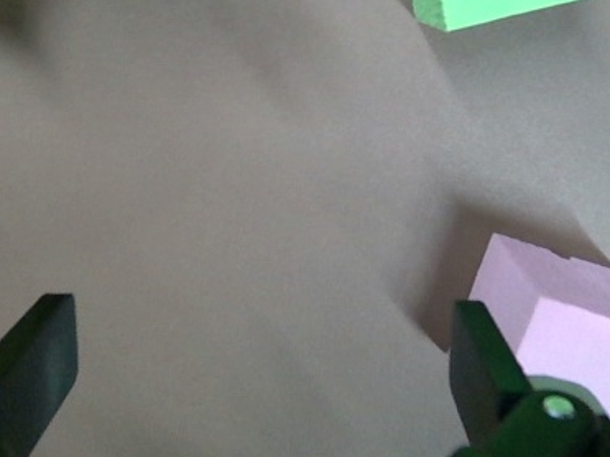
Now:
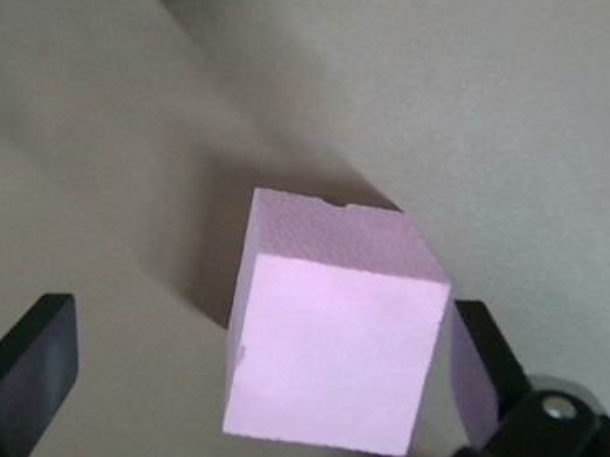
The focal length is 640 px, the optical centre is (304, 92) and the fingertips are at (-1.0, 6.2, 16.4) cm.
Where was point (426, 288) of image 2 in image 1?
out of view
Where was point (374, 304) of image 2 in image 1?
out of view
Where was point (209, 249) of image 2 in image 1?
[442, 279]
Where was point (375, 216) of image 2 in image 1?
[599, 271]
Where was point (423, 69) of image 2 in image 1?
out of view
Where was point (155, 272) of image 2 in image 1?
[392, 292]
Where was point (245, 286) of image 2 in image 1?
[512, 319]
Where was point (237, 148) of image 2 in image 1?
[482, 197]
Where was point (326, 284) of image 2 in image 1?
[592, 329]
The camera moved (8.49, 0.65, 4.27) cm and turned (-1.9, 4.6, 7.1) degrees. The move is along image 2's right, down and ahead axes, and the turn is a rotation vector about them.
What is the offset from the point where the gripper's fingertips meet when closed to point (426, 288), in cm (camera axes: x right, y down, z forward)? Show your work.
In image 1: out of view, so can't triangulate
Depth by eye: about 19.0 cm
Right of the camera = (x - centre x) * depth / focal length = (426 - 304) * 19.0 / 640 = 3.6 cm
Down from the camera = (y - centre y) * depth / focal length = (288 - 92) * 19.0 / 640 = 5.8 cm
From the fingertips = (right, down, depth) - fingertips = (3.6, 5.8, 19.0) - (-1.0, 6.2, 16.4) = (4.6, -0.4, 2.6) cm
Between the fingers? no
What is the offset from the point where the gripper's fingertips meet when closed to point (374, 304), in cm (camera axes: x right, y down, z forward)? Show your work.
In image 1: out of view, so can't triangulate
Depth by eye: about 19.0 cm
Right of the camera = (x - centre x) * depth / focal length = (374 - 304) * 19.0 / 640 = 2.1 cm
Down from the camera = (y - centre y) * depth / focal length = (304 - 92) * 19.0 / 640 = 6.3 cm
From the fingertips = (right, down, depth) - fingertips = (2.1, 6.3, 19.0) - (-1.0, 6.2, 16.4) = (3.1, 0.1, 2.6) cm
Between the fingers? no
